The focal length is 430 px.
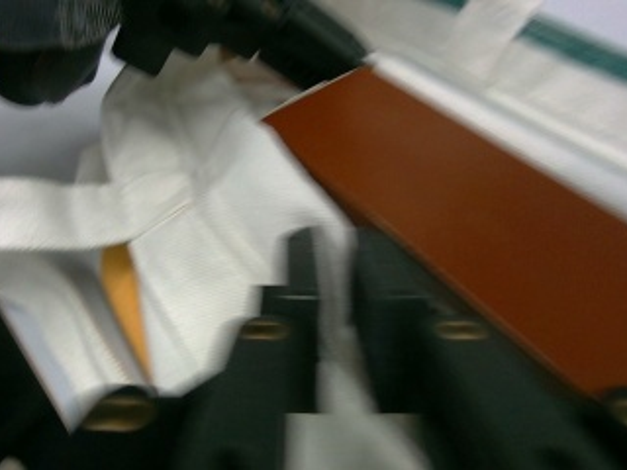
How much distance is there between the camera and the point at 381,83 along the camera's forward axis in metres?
0.140

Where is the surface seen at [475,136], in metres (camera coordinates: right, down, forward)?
(0.047, -0.029, 0.126)

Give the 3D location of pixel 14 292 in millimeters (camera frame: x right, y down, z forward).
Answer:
(-111, 22, 153)

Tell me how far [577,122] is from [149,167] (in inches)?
6.04

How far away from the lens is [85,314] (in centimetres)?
14.1

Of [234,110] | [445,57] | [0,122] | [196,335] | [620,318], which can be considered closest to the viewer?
[620,318]

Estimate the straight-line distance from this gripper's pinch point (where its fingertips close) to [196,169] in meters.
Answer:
0.061

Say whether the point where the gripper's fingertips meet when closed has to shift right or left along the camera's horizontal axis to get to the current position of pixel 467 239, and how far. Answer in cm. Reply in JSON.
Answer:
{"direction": "right", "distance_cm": 3.2}

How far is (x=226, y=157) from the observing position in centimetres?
12.9

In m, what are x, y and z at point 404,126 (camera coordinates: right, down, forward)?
(0.027, -0.033, 0.130)

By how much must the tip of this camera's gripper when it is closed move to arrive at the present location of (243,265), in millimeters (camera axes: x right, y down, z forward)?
(-24, 2, 5)

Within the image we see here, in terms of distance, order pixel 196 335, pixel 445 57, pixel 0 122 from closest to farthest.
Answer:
pixel 196 335
pixel 445 57
pixel 0 122

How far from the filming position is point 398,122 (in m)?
0.131

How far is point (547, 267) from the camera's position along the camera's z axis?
0.323 feet

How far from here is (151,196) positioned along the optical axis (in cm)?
13.9

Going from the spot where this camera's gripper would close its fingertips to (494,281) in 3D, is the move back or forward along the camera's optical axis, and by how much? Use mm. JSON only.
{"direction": "back", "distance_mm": 20}

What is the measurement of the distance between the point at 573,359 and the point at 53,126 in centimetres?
24.6

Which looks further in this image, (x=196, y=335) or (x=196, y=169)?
(x=196, y=169)

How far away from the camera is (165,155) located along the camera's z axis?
0.486ft

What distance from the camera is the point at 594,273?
0.319 ft

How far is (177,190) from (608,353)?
12.4 cm

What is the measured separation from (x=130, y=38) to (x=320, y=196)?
65 millimetres

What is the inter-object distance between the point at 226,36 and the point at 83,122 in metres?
0.132

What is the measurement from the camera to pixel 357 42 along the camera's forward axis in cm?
15.6

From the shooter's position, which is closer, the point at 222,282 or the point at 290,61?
the point at 222,282

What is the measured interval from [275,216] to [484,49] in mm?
120

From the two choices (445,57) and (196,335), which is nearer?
(196,335)
